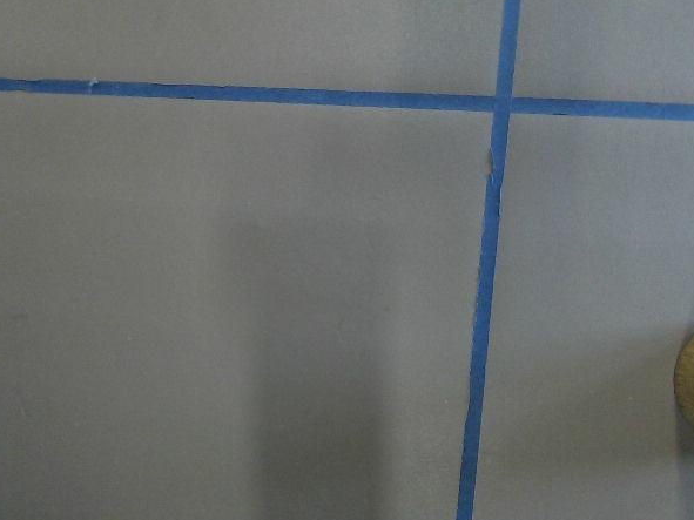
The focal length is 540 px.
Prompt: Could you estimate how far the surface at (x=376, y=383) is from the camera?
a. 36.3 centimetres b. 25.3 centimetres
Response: a

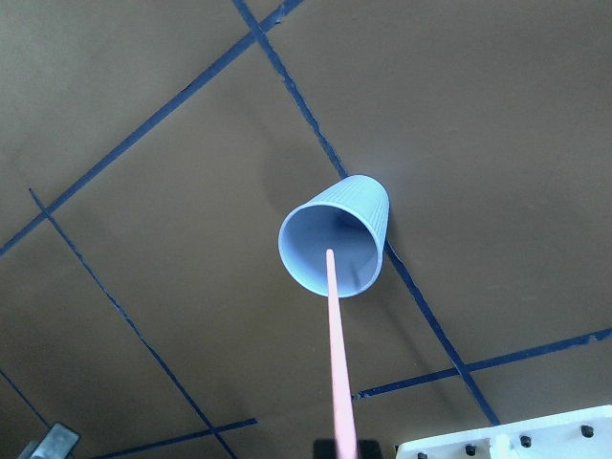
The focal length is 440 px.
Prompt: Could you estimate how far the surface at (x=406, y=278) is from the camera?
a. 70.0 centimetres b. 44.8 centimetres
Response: b

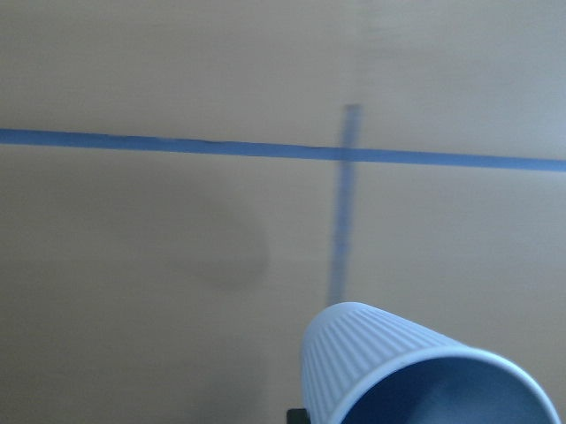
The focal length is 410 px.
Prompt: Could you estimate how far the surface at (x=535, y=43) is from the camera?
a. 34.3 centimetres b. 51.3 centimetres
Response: a

